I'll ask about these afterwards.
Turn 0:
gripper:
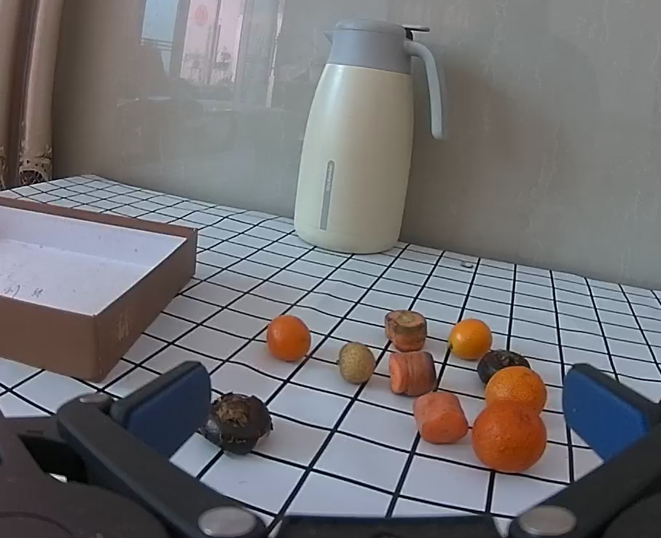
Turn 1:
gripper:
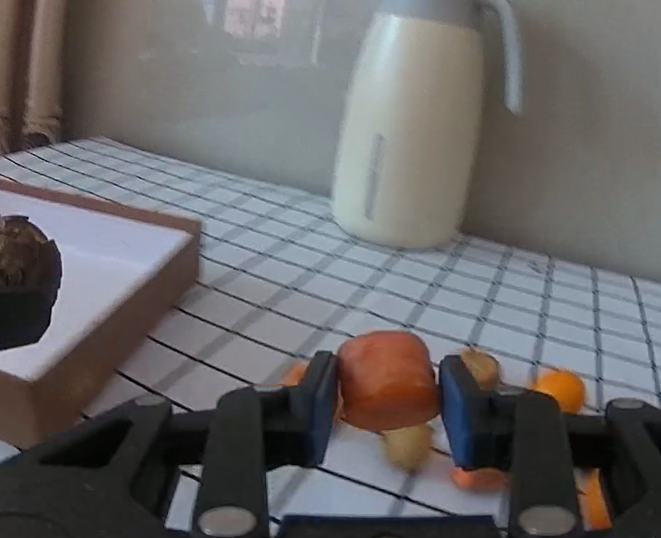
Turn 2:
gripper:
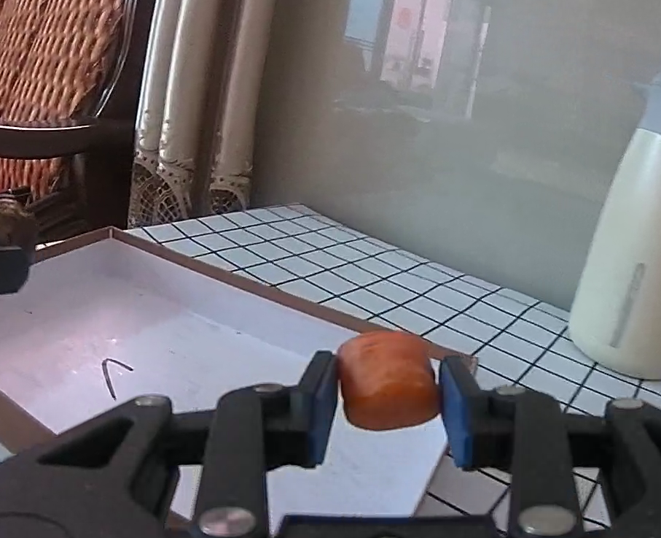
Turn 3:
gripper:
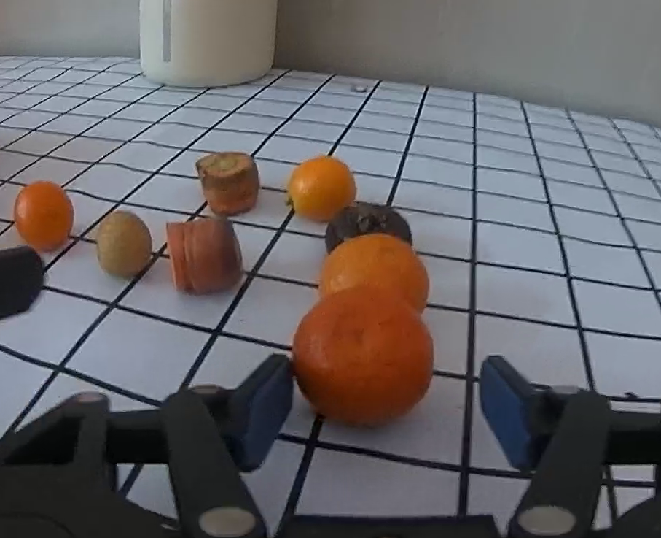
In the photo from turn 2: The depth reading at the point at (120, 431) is 8.4 cm.
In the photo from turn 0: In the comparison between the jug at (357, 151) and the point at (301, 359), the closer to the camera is the point at (301, 359).
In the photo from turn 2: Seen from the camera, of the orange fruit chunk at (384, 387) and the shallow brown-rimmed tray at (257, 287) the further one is the shallow brown-rimmed tray.
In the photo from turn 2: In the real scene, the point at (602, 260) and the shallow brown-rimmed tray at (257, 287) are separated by 30.6 cm, point to point.
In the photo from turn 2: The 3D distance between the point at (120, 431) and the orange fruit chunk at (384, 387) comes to 6.5 cm.
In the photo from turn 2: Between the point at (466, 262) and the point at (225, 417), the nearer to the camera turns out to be the point at (225, 417).
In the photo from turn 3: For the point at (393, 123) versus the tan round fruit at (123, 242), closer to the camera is the tan round fruit at (123, 242).
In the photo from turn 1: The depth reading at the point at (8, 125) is 74.3 cm.
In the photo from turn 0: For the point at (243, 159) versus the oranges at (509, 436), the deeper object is the point at (243, 159).
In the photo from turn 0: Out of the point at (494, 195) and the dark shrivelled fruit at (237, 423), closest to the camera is the dark shrivelled fruit at (237, 423).
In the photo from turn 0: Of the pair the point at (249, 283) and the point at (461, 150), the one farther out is the point at (461, 150).
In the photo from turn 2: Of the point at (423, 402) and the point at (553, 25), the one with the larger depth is the point at (553, 25).
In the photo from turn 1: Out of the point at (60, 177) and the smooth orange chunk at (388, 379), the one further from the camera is the point at (60, 177).
